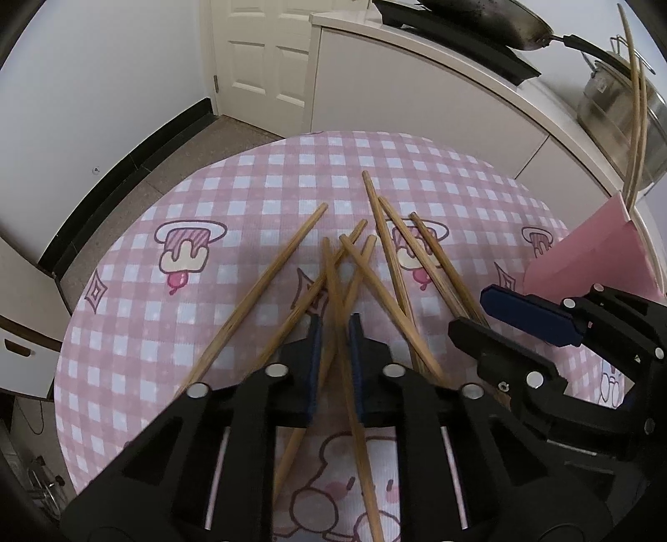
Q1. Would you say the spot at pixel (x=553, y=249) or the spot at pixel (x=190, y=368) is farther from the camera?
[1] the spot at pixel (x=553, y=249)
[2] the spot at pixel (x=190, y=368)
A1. [1] the spot at pixel (x=553, y=249)

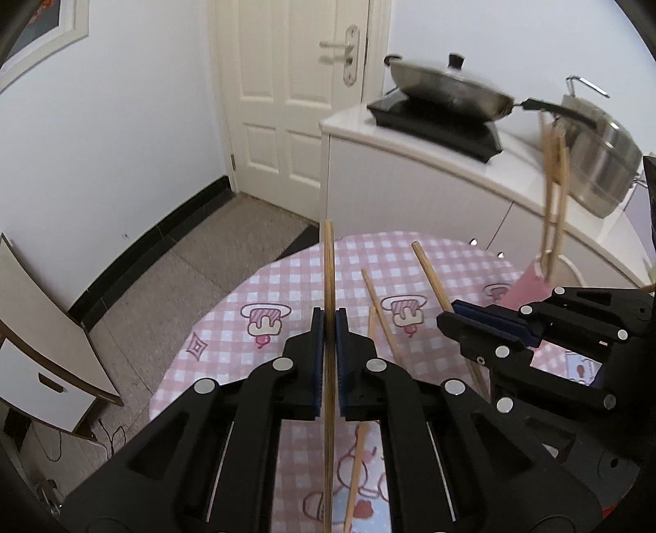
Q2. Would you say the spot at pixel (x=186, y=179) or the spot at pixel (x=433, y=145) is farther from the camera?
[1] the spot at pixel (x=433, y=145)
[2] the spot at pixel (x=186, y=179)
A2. [2] the spot at pixel (x=186, y=179)

